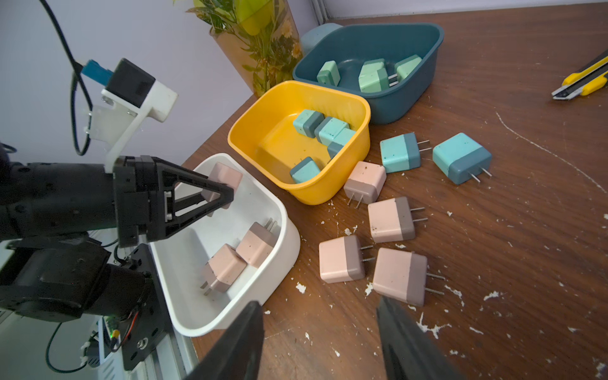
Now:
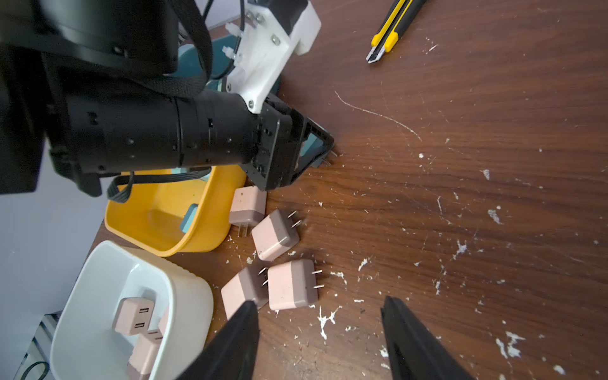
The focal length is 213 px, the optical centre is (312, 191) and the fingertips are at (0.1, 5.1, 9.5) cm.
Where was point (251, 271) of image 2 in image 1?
[358, 241]
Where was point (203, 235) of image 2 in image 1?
[317, 188]
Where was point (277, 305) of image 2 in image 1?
[381, 287]
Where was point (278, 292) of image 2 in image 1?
[388, 275]
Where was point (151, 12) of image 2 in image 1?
out of view
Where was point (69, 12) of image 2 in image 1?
out of view
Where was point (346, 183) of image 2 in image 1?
[489, 206]
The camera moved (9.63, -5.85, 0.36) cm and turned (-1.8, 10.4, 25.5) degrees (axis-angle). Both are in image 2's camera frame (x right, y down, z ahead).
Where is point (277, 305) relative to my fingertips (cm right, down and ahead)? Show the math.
Same point in image 1: (381, 287)
Lens distortion: small
Corrected for the turn = (381, 287) rotated by (1.8, -10.4, -25.5) degrees = (371, 246)
Parallax in x = 371 - 277 = 94 px
Pixels from centre = 371 - 312 = 59 px
Depth = (focal length · move right - pixels from centre · move ahead) / parallax = (213 · 9.63 - 59 · 0.36) / 94 = (2051.19 - 21.24) / 94 = 2029.95 / 94 = 21.6 cm
Right of the camera ≈ -3.6 cm
Down from the camera ≈ 10.8 cm
Offset = (right, down, depth) - fingertips = (-3.6, 10.8, 21.6) - (0.1, 5.1, 9.5) = (-3.7, 5.7, 12.1) cm
Between the fingers? no
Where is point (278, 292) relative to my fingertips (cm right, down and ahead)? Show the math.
Same point in image 1: (388, 275)
Lens distortion: small
Corrected for the turn = (388, 275) rotated by (1.8, -10.4, -25.5) degrees = (372, 233)
Parallax in x = 372 - 278 = 94 px
Pixels from centre = 372 - 312 = 60 px
Depth = (focal length · move right - pixels from centre · move ahead) / parallax = (213 · 9.63 - 60 · 0.36) / 94 = (2051.19 - 21.6) / 94 = 2029.59 / 94 = 21.6 cm
Right of the camera ≈ -3.5 cm
Down from the camera ≈ 9.6 cm
Offset = (right, down, depth) - fingertips = (-3.5, 9.6, 21.6) - (0.1, 5.1, 9.5) = (-3.6, 4.5, 12.1) cm
Between the fingers? no
